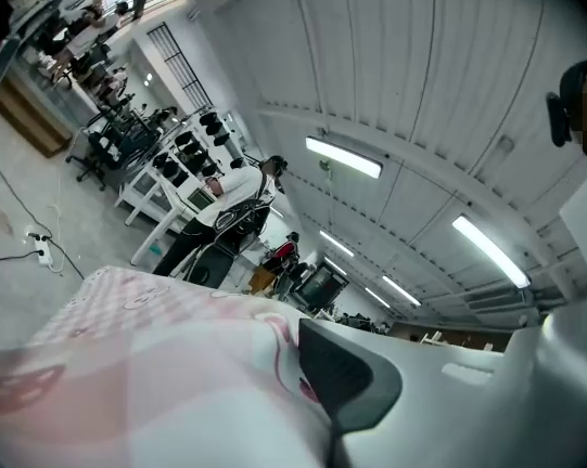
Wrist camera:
Between the spot at [430, 224] and the spot at [211, 169], what's the distance, in m? Digits only.
3.31
Where along the depth axis is the spot at [308, 126], counting from the camera, in m? Digits only.
2.32
Is the spot at [297, 117] less than 3.6 meters away from where the picture was taken? (Y/N)
Y.
Which one is closer to the lens, the spot at [430, 224] or the spot at [422, 128], in this image?
spot at [422, 128]
Distance of the spot at [271, 93] from the lens, in m? Digits only.
2.19
Tell me the distance from the viewpoint to the spot at [211, 169]. Measure in m. Digits only.
2.18
Is the spot at [211, 174] less than 1 meter out from the lens? (Y/N)
N.
